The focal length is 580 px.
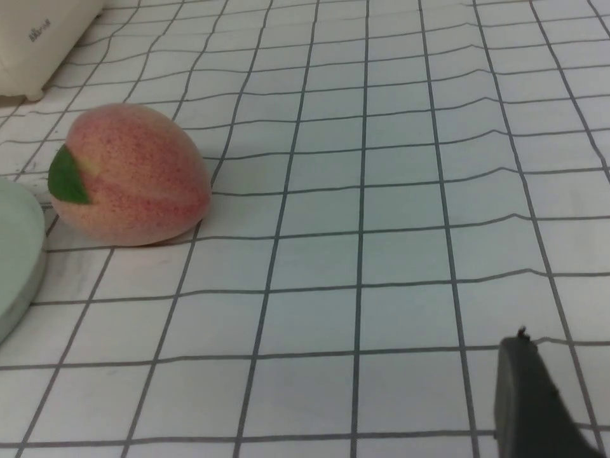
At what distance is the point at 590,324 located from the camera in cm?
24.6

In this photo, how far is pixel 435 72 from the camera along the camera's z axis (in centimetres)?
42.7

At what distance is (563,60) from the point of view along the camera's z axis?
410 millimetres

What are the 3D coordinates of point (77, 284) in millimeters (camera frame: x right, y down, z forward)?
(-123, 30, 326)

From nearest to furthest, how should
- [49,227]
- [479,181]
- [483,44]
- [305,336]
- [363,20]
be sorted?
[305,336] → [479,181] → [49,227] → [483,44] → [363,20]

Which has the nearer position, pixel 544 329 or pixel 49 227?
pixel 544 329

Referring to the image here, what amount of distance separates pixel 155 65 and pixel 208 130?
0.410ft

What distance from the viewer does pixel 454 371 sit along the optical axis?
9.52 inches

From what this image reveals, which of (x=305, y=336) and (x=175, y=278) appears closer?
(x=305, y=336)

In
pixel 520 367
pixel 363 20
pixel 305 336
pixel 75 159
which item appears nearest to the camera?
pixel 520 367

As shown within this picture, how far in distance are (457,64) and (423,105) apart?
60 millimetres

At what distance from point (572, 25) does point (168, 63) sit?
334 millimetres

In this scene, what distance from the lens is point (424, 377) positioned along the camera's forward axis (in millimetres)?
242

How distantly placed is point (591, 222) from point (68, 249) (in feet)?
0.957

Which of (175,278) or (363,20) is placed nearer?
(175,278)

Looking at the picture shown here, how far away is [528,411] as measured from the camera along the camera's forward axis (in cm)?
8.5

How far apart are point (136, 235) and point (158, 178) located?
0.108 feet

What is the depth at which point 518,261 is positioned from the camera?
28.0cm

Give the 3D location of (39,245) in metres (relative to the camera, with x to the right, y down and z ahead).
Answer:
(-0.144, 0.009, 0.331)

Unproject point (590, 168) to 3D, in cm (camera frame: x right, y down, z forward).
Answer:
(16.4, -3.5, 32.0)

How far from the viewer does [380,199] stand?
332 mm

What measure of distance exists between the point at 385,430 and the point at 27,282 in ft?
0.661

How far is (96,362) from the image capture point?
0.284 metres
